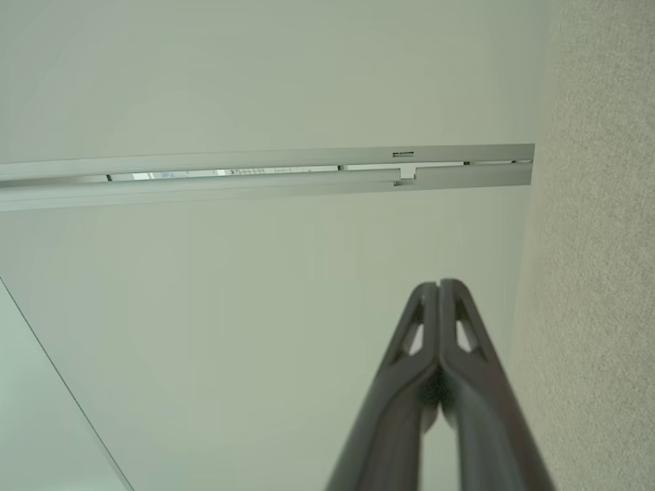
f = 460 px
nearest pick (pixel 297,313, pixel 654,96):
Pixel 654,96.
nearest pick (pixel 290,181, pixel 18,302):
Pixel 290,181.
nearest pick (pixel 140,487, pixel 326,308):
Pixel 326,308.
